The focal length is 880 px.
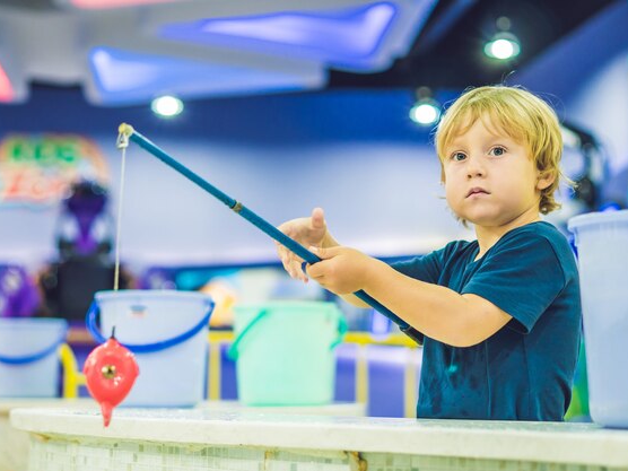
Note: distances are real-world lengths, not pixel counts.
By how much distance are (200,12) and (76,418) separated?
4.87m

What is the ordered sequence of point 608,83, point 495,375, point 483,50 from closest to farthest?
point 495,375 → point 608,83 → point 483,50

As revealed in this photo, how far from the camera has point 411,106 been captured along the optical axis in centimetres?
751

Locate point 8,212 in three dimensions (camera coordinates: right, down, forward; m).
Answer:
(-2.77, -0.21, 8.02)

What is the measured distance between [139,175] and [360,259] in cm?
722

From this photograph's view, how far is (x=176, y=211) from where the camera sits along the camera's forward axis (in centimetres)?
811

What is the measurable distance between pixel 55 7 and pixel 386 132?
11.0 feet

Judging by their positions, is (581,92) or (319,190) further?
(319,190)

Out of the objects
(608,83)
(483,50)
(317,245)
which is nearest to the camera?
(317,245)

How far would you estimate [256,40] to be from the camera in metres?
6.28

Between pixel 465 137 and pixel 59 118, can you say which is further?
pixel 59 118

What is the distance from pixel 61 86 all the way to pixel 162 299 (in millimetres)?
6634

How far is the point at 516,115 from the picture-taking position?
1.31m

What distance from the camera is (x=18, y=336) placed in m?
3.33

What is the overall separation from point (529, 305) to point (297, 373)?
1.56 m

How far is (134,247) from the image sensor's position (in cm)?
805

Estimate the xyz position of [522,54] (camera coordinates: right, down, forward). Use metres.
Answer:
(1.77, -1.54, 7.53)

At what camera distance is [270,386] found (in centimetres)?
263

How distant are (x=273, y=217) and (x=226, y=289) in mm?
821

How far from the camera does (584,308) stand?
3.37 ft

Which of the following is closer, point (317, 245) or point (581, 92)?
point (317, 245)

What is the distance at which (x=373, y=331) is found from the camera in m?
6.84

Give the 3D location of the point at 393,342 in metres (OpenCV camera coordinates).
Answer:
(0.38, 0.51, 4.20)
